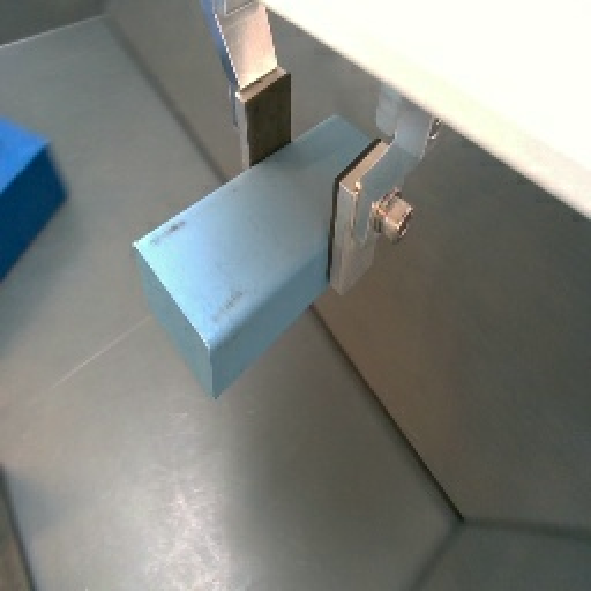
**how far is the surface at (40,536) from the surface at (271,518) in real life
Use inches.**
about 6 inches

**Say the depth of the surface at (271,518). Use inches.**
about 10 inches

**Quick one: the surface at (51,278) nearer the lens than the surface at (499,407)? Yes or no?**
no

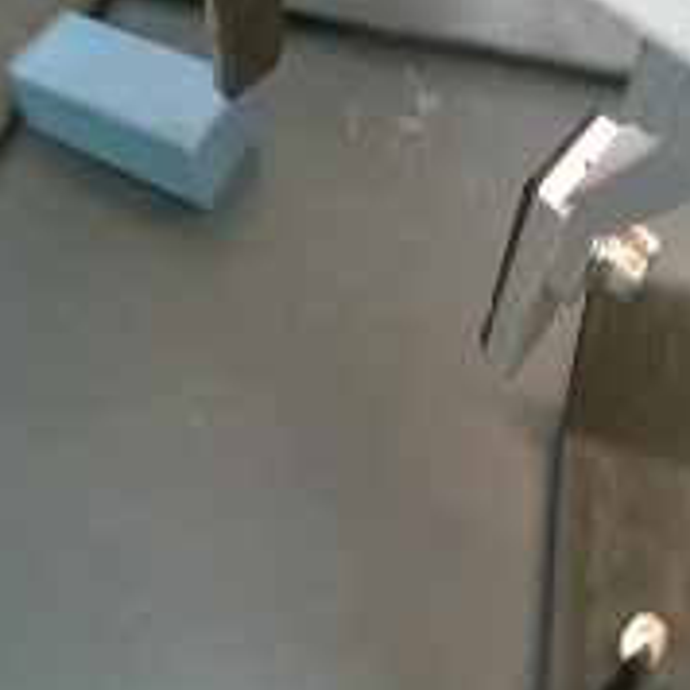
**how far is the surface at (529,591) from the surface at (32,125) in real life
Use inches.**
about 10 inches

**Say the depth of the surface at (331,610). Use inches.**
about 7 inches

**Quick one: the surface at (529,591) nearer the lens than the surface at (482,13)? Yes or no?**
yes

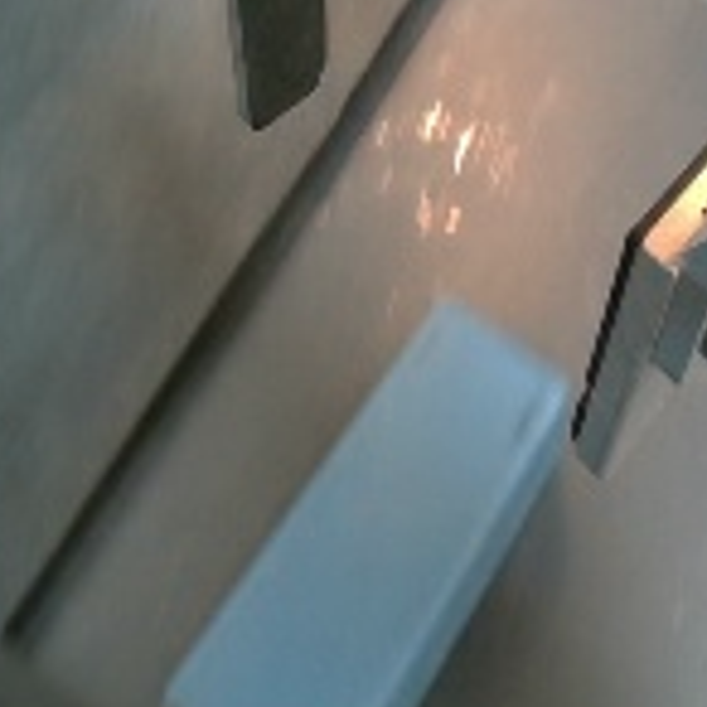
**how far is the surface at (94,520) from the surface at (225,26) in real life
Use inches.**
about 5 inches

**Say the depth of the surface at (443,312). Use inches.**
about 8 inches

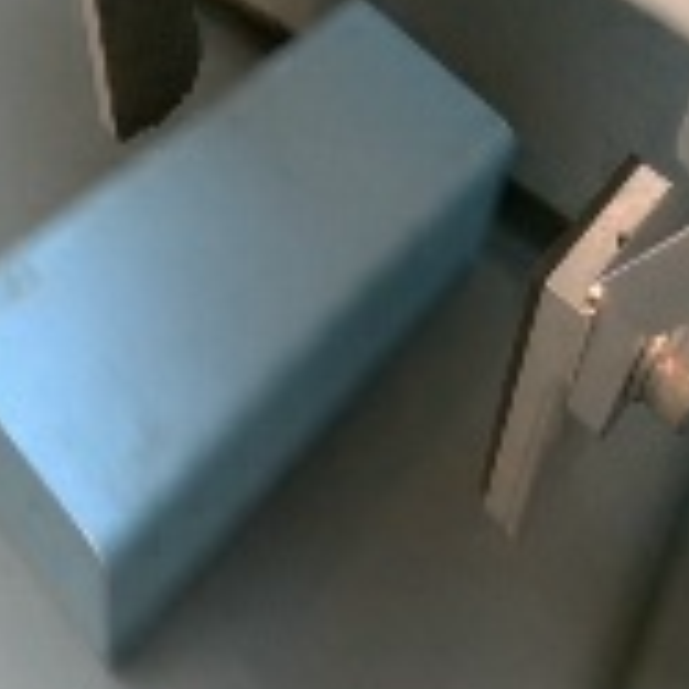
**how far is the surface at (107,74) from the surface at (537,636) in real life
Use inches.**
about 4 inches

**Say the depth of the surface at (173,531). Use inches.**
about 5 inches

